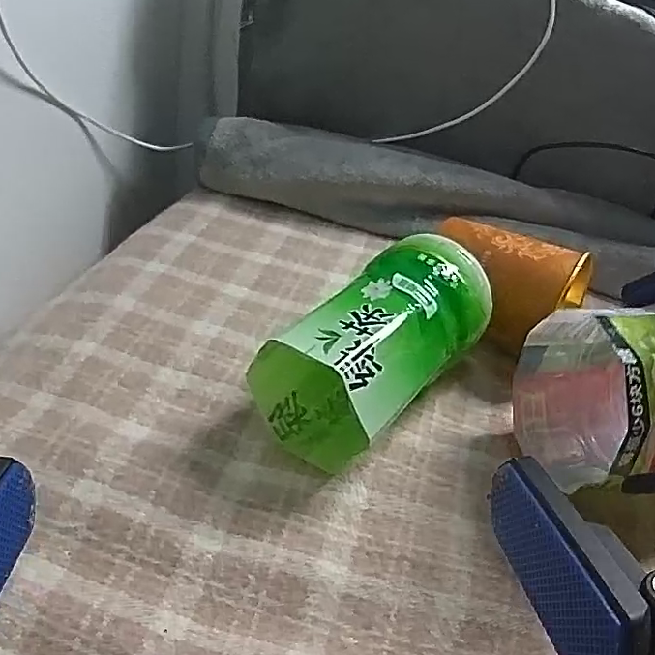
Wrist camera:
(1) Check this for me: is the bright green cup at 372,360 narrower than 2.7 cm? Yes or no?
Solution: no
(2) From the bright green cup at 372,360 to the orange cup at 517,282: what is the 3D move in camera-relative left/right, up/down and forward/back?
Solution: 8.8 cm to the right; 3.1 cm up; 6.1 cm forward
